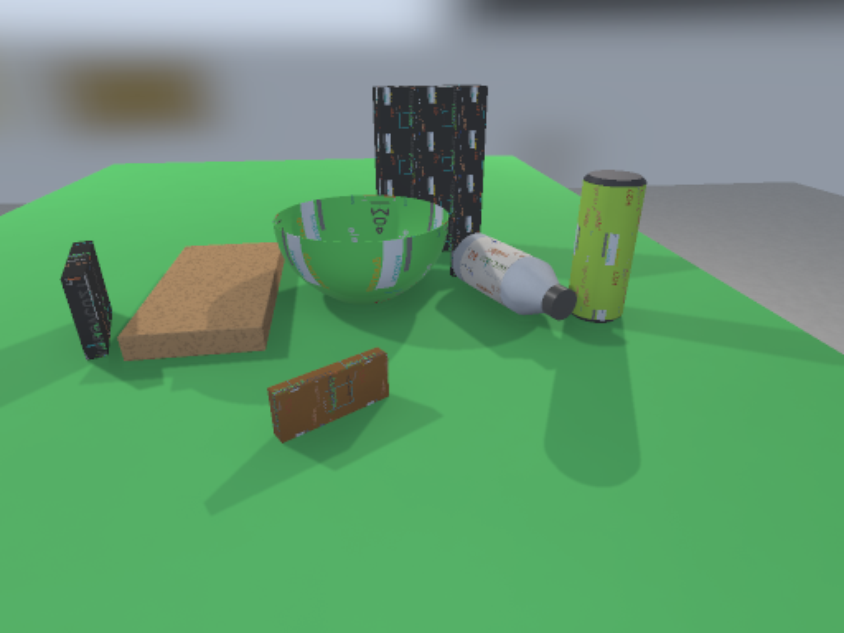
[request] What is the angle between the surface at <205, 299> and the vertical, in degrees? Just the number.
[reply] 90
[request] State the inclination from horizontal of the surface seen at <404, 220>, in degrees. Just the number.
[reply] 75
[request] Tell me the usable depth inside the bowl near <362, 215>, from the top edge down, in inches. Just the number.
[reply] 2.9
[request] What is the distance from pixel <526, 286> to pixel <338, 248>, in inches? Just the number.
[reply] 6.8
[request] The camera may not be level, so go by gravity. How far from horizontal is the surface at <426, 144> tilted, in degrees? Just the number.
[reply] 90
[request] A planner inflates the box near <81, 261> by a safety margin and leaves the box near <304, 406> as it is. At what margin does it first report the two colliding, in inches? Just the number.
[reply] 7.7
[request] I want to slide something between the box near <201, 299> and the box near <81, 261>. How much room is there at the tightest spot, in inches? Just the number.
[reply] 0.6
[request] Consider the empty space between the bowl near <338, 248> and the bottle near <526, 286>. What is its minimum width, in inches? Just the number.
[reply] 0.6
